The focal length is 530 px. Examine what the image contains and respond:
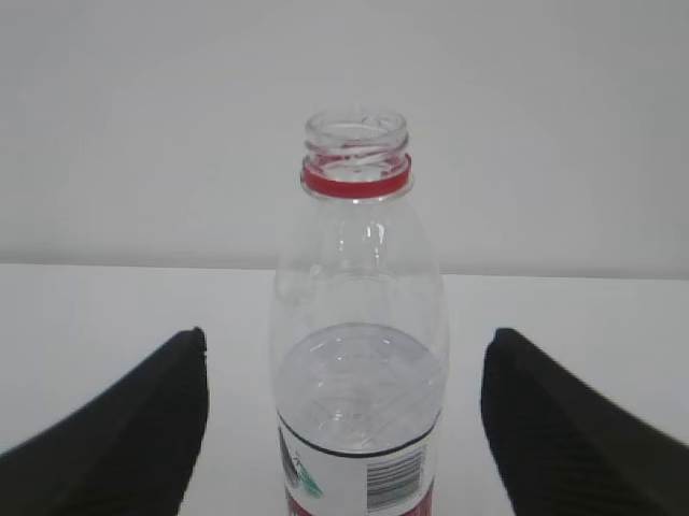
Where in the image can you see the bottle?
(355, 324)

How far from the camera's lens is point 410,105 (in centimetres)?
40.7

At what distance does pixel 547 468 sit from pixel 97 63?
0.423 metres

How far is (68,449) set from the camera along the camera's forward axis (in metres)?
0.071

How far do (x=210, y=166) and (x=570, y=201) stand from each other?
301 mm

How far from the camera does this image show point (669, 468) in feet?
0.222

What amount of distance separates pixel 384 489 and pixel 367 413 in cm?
3.0

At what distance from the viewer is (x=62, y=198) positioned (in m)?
0.467

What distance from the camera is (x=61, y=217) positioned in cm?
47.8

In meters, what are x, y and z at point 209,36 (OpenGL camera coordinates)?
(-0.100, 0.148, -0.389)

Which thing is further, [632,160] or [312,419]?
[632,160]

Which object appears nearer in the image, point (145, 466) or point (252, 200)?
point (145, 466)

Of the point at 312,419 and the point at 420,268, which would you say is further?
the point at 420,268

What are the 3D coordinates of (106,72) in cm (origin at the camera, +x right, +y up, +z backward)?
(-18.4, 12.7, -40.7)

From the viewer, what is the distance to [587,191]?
43.5cm

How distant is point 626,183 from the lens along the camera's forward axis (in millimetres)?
429

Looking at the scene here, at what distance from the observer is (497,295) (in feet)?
1.448

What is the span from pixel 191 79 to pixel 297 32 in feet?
0.296
